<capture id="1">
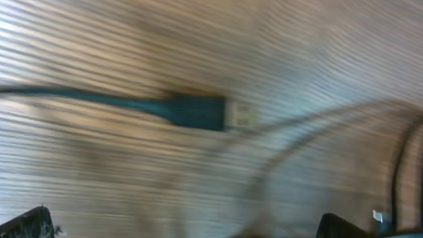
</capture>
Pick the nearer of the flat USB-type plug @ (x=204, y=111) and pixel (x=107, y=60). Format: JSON {"estimate": "pixel (x=107, y=60)"}
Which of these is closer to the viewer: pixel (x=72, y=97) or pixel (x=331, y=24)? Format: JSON {"estimate": "pixel (x=72, y=97)"}
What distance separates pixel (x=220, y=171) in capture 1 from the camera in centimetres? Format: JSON {"estimate_cm": 14.1}
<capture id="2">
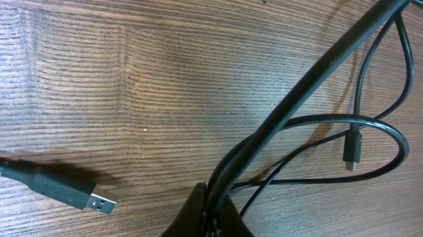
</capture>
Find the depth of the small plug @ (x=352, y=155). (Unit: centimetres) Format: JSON {"estimate_cm": 16.6}
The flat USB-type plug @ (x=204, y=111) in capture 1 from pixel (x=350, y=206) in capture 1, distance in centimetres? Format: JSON {"estimate_cm": 12.7}
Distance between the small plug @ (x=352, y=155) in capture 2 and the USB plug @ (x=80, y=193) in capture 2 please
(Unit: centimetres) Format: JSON {"estimate_cm": 18.3}
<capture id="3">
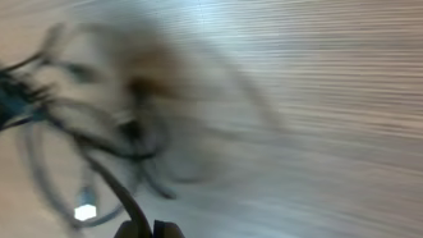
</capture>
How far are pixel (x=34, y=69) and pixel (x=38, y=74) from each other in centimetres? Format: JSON {"estimate_cm": 0.8}
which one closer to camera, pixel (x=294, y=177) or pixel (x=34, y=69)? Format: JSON {"estimate": "pixel (x=294, y=177)"}
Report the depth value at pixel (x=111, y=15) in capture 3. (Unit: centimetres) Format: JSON {"estimate_cm": 37.0}
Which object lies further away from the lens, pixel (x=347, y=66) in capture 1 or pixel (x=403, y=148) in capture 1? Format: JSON {"estimate": "pixel (x=403, y=148) in capture 1"}
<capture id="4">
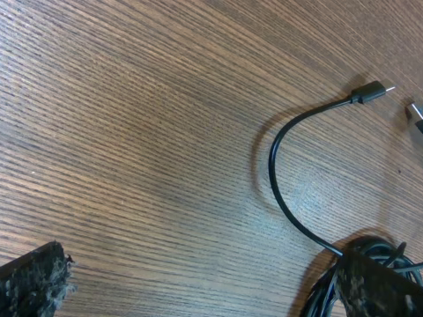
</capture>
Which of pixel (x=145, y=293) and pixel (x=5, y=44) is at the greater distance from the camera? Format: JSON {"estimate": "pixel (x=145, y=293)"}
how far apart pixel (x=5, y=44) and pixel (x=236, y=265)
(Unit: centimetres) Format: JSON {"estimate_cm": 15.8}
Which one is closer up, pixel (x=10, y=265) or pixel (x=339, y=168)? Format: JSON {"estimate": "pixel (x=10, y=265)"}
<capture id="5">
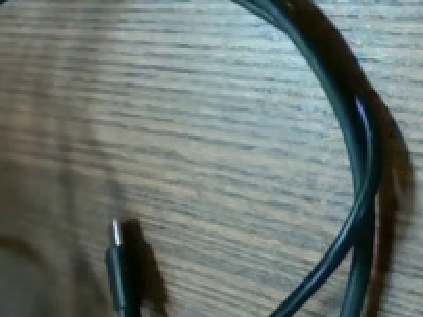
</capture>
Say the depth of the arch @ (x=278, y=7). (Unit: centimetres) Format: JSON {"estimate_cm": 13.9}
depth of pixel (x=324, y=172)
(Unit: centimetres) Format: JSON {"estimate_cm": 14.1}
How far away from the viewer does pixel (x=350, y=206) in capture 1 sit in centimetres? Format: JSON {"estimate_cm": 18.8}
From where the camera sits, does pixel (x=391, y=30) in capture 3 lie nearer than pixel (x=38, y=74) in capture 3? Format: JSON {"estimate": true}
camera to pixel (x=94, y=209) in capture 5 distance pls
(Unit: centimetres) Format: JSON {"estimate_cm": 19.2}
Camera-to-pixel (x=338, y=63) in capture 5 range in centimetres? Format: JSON {"estimate_cm": 13.5}
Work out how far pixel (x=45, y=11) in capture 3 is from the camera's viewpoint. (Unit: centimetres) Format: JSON {"estimate_cm": 42.2}
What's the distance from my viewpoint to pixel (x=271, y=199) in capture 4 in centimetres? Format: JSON {"estimate_cm": 17.2}
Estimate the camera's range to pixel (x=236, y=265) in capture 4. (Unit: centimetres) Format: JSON {"estimate_cm": 17.3}
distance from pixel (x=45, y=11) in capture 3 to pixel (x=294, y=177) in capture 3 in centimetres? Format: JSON {"estimate_cm": 30.6}
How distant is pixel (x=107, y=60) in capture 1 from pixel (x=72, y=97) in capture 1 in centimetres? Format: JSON {"estimate_cm": 2.0}
